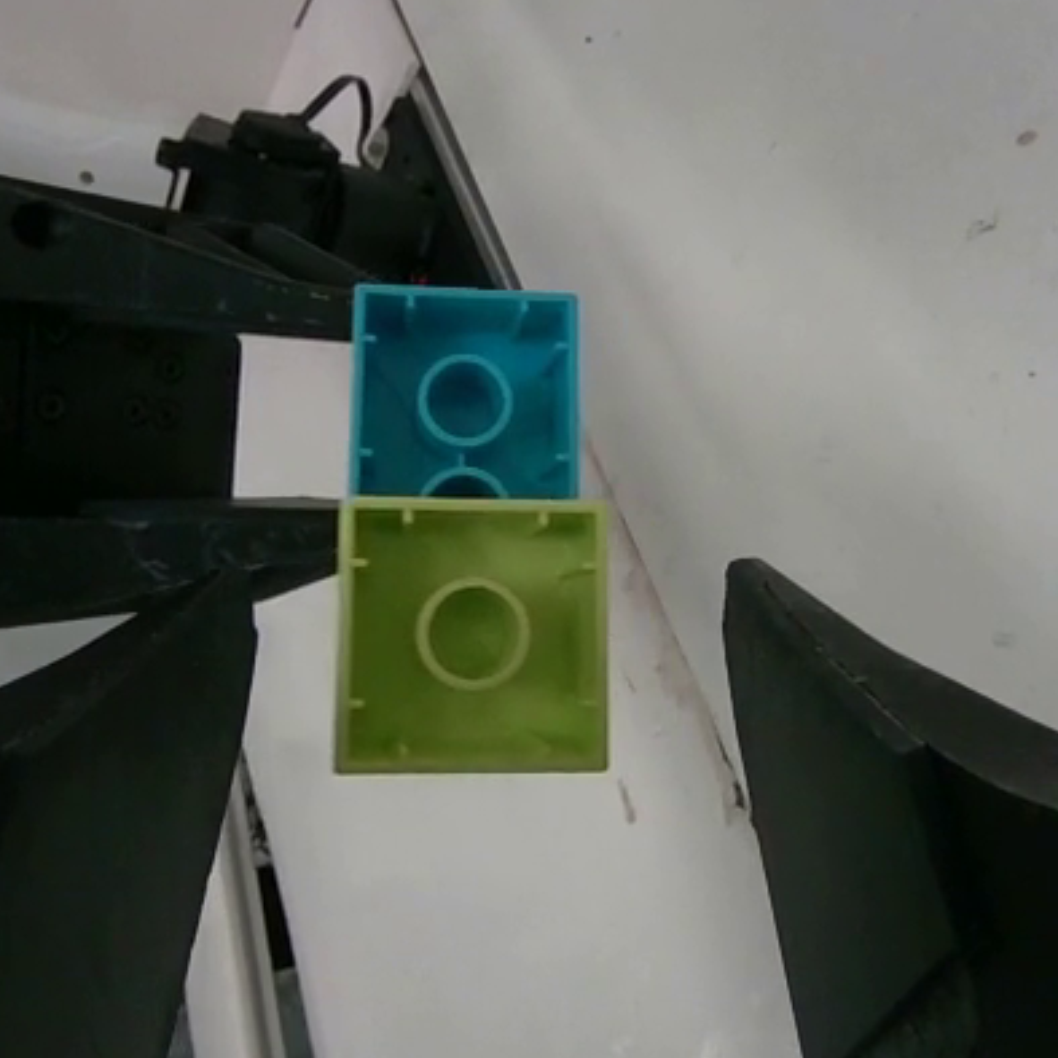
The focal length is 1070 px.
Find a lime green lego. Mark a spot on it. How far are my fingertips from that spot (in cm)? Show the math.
Where the fingertips would meet: at (488, 585), depth ≈ 14.9 cm
Lime green lego: at (471, 594), depth ≈ 13.0 cm
Forward = object depth - fingertip depth = 13.0 - 14.9 = -1.9 cm
Right of the fingertips ≈ -0.1 cm
Down from the fingertips ≈ -0.1 cm
Straight-line distance = sqrt(forward^2 + right^2 + down^2) = sqrt((-1.9)^2 + (-0.1)^2 + (-0.1)^2) = 1.9 cm
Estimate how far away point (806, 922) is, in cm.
10.5
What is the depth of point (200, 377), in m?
0.231
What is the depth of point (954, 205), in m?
0.321
